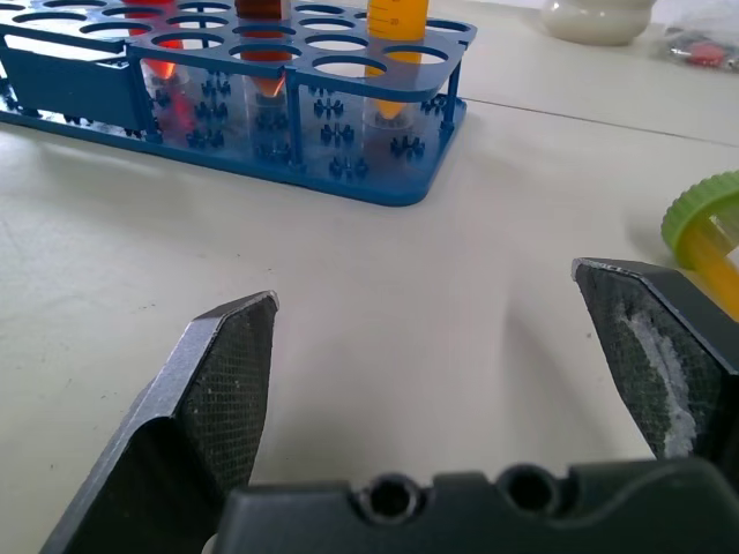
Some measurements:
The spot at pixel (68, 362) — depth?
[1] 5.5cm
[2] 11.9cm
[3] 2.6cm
2
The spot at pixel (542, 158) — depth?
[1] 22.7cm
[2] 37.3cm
1
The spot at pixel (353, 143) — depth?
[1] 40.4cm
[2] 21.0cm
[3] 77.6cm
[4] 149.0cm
2
